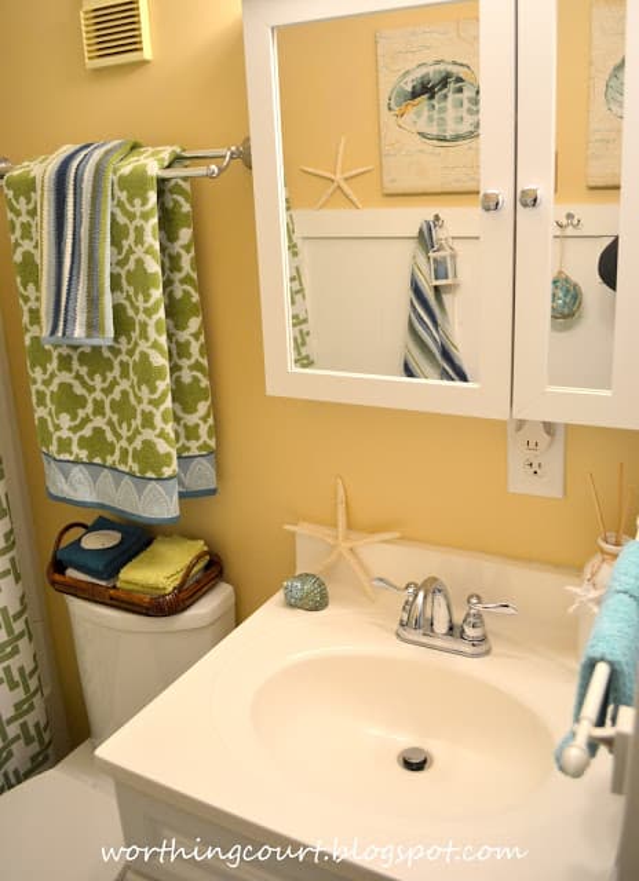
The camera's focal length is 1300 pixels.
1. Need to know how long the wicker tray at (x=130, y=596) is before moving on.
0.31 meters
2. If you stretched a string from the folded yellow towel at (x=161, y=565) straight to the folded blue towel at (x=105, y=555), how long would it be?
0.12 meters
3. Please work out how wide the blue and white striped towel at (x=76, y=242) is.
0.12 meters
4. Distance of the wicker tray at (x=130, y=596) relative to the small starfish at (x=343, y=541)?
0.42 meters
